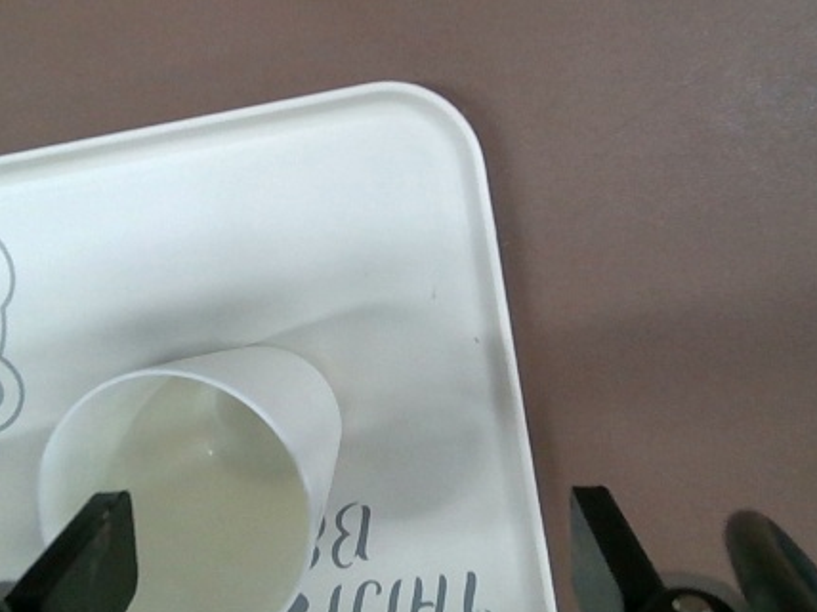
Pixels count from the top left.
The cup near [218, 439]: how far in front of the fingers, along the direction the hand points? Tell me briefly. Still 10.7 cm.
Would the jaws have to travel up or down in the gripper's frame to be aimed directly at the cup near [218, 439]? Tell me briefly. Shift down.
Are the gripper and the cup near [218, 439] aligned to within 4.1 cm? no
